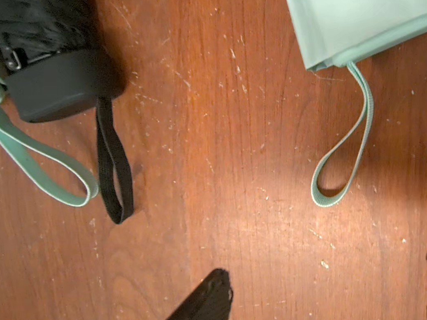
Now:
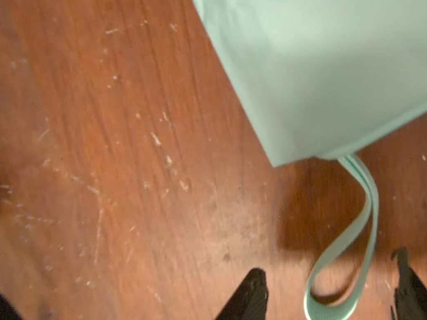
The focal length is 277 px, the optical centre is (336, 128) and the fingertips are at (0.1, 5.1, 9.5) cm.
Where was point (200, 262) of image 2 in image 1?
[245, 147]
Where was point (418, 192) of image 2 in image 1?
[406, 118]
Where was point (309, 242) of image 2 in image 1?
[321, 144]
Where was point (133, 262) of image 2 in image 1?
[201, 139]
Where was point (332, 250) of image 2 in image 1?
[335, 148]
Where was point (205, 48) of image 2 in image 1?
out of view
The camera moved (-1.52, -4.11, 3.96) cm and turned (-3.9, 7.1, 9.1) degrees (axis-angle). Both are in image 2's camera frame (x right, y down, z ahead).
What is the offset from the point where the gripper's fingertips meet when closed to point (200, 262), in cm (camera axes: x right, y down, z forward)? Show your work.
Match in image 1: (245, 147)
Lens distortion: small
With the camera's turn undone = (245, 147) rotated by (3.9, -7.1, -9.1) degrees = (209, 146)
Parallax in y = 146 − 262 = -116 px
Pixels from centre = 146 − 128 = 18 px
Depth = (focal length × move down − pixels from centre × move ahead) / parallax = (277 × (-4.11) − 18 × 3.96) / (-116) = (-1138.47 − 71.28) / (-116) = -1209.75 / (-116) = 10.4 cm
Right of the camera ≈ -5.1 cm
Down from the camera ≈ 4.7 cm
From the fingertips = (right, down, depth) − fingertips = (-5.1, 4.7, 10.4) − (0.1, 5.1, 9.5) = (-5.2, -0.4, 0.9) cm
Would the fingertips close on that exact spot? no
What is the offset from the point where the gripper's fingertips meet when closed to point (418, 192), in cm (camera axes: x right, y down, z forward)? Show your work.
Match in image 1: (406, 118)
Lens distortion: small
With the camera's turn undone = (406, 118) rotated by (3.9, -7.1, -9.1) degrees = (367, 91)
Parallax in y = 91 − 192 = -101 px
Pixels from centre = 91 − 128 = -37 px
Depth = (focal length × move down − pixels from centre × move ahead) / parallax = (277 × (-4.11) − (-37) × 3.96) / (-101) = (-1138.47 − (-146.52)) / (-101) = -991.95 / (-101) = 9.8 cm
Right of the camera ≈ 2.9 cm
Down from the camera ≈ 2.1 cm
From the fingertips = (right, down, depth) − fingertips = (2.9, 2.1, 9.8) − (0.1, 5.1, 9.5) = (2.8, -3.0, 0.3) cm
Would the fingertips close on that exact spot? no
